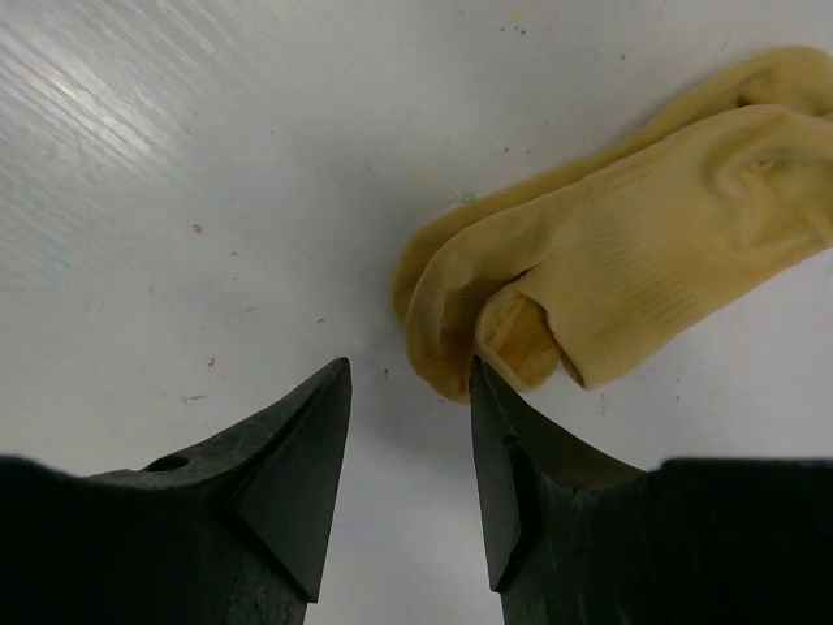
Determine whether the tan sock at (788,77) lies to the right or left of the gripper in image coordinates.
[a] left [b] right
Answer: [b] right
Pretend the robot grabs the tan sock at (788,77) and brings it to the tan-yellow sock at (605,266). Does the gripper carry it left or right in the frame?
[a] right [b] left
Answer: [b] left
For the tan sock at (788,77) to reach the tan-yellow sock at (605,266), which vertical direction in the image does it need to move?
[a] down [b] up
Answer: [a] down
